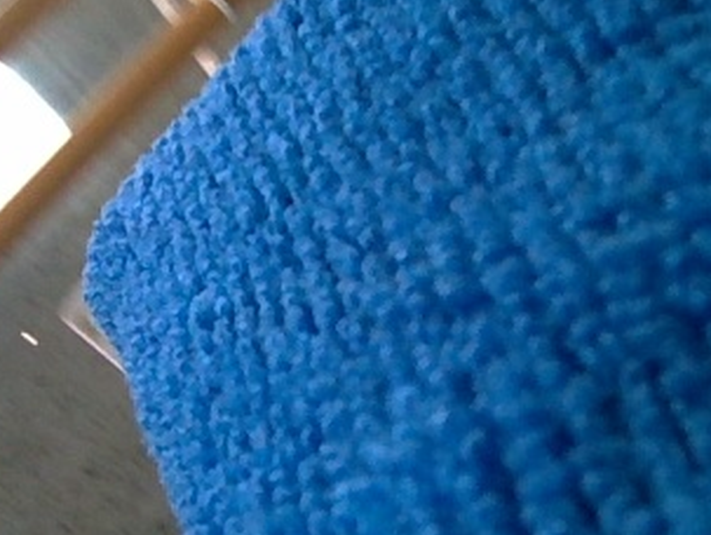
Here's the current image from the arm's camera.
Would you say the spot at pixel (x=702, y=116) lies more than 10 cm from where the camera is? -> nope
